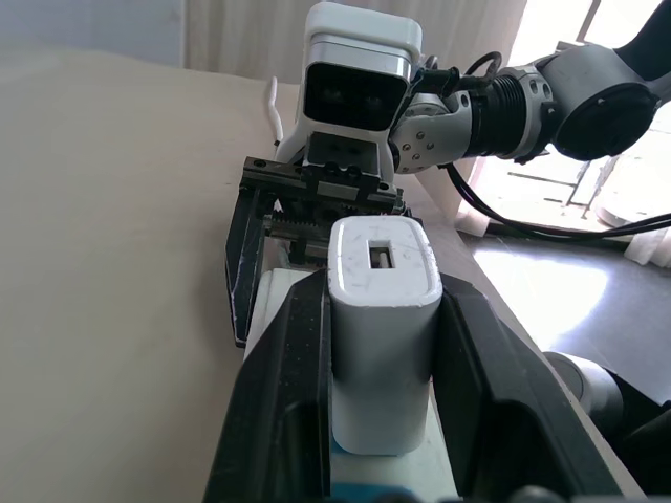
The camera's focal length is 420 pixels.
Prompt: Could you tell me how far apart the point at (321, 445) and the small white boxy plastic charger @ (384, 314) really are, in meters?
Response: About 0.026 meters, straight-line.

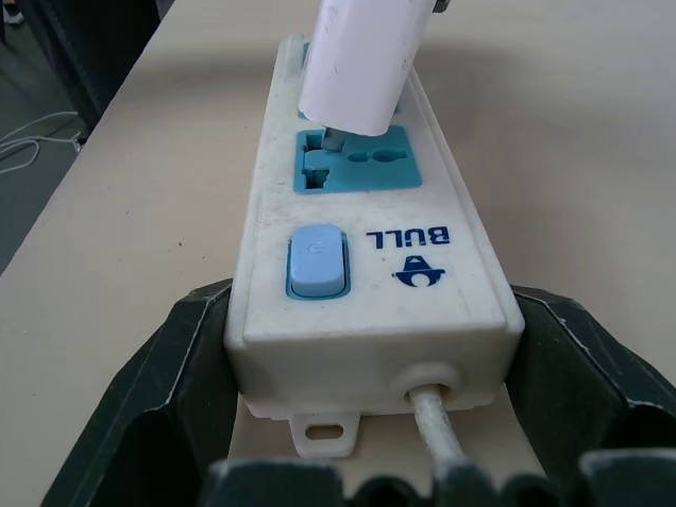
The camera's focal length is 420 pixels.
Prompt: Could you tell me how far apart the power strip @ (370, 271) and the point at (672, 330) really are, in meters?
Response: About 0.094 meters, straight-line.

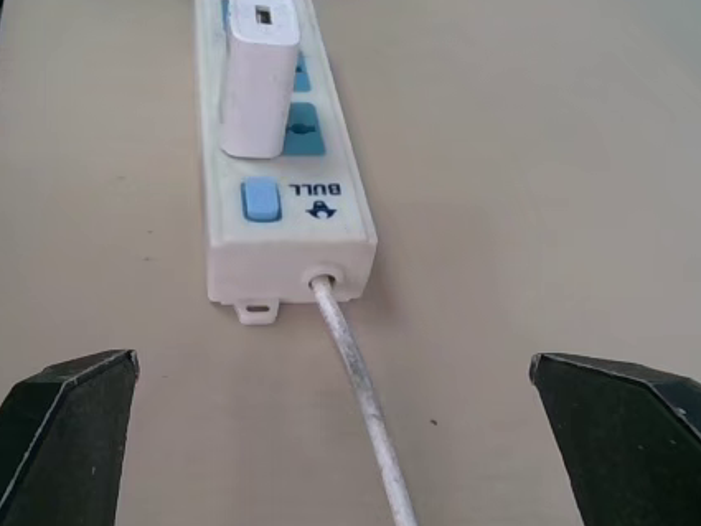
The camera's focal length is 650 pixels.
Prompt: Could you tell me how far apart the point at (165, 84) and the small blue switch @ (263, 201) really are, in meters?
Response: About 0.129 meters, straight-line.

